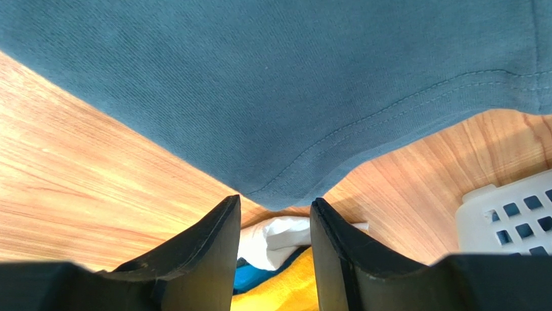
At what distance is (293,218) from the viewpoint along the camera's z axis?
0.645 feet

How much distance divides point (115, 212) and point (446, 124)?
0.168m

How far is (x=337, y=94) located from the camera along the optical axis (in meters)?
0.121

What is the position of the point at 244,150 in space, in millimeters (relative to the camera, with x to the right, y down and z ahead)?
(-13, -2, 136)

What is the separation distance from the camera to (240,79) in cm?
10.9

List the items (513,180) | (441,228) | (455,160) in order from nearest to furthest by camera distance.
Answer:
(455,160) < (513,180) < (441,228)

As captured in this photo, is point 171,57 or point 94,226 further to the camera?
point 94,226

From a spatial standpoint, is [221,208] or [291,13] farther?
[221,208]

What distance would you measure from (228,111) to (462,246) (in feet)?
0.568

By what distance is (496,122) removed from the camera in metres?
0.152

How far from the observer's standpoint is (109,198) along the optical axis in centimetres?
15.9

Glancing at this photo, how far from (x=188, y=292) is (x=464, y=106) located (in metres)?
0.117

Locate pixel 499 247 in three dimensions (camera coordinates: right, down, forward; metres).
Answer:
(0.121, 0.050, 0.174)

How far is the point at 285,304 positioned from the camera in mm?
192

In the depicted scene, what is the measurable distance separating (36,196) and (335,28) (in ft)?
0.496

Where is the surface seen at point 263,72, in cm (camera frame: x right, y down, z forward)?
(-0.4, -2.7, 10.8)

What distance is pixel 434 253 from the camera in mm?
309

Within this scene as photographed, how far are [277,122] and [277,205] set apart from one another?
0.190 feet

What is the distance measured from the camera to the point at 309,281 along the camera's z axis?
0.187 meters

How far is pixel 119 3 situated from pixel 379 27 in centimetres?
7.3

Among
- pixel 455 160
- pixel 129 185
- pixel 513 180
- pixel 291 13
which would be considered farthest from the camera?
pixel 513 180

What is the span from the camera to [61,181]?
144mm
